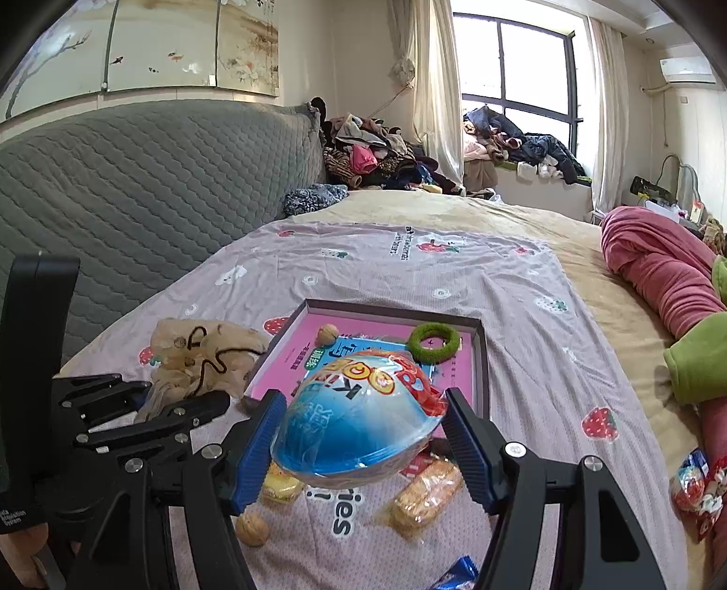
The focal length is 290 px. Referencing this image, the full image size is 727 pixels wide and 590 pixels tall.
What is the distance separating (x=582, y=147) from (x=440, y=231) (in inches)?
117.59

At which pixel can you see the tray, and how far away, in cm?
[481, 366], 36.8 cm

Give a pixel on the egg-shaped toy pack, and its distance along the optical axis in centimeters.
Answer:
[358, 422], 8.0 centimeters

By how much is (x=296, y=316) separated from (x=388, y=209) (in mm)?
883

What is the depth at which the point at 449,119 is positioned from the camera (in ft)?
6.830

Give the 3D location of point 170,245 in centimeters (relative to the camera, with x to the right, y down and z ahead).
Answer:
(-56.8, -15.8, 70.6)

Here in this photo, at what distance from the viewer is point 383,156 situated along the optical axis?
177.1 cm

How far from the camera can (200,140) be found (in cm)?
77.7

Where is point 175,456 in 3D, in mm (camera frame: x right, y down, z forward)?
(-85, 70, 93)

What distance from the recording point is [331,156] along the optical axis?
1.720 metres

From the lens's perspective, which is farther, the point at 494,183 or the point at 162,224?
the point at 494,183

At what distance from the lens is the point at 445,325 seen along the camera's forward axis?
43.7 cm

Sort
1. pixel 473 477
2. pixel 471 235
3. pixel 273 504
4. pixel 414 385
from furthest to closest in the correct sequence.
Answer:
pixel 471 235 → pixel 273 504 → pixel 414 385 → pixel 473 477

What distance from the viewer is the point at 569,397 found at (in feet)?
1.010

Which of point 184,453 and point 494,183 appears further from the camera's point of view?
point 494,183

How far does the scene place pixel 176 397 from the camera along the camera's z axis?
0.138m

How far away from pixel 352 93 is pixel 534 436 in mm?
2871

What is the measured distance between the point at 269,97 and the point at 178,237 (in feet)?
4.115

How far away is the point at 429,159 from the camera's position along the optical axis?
2.052 meters
